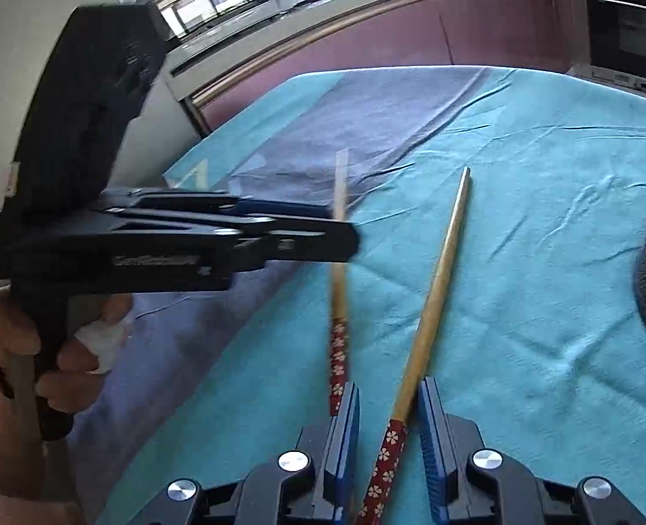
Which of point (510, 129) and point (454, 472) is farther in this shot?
point (510, 129)

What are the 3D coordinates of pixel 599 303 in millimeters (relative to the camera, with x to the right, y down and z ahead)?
(105, 13, 110)

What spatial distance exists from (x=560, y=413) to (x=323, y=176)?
20.1 cm

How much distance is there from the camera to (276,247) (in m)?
0.137

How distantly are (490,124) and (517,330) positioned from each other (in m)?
0.158

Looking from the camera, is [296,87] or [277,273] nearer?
[277,273]

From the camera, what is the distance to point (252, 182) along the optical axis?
28.4 cm

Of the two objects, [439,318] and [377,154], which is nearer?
[439,318]

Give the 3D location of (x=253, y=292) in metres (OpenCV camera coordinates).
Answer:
(-0.037, 0.015, 0.191)

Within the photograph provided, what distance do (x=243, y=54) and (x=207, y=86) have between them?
0.292 feet

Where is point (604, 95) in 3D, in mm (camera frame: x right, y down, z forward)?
(194, -131, 186)

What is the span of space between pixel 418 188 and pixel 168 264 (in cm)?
14.3

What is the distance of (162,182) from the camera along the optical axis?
36.8cm

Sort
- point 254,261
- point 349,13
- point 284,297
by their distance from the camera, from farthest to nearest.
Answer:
1. point 349,13
2. point 284,297
3. point 254,261

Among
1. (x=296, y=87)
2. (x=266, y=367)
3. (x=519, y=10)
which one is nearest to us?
(x=266, y=367)

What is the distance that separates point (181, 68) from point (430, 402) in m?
0.842

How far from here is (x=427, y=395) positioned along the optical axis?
99 mm

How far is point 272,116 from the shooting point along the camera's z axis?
0.379 meters

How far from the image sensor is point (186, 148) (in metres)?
0.499

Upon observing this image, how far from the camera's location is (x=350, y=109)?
0.308 meters

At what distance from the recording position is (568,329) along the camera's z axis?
10.9 cm

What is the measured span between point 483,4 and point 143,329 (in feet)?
4.282

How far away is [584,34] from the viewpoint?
1.363 m
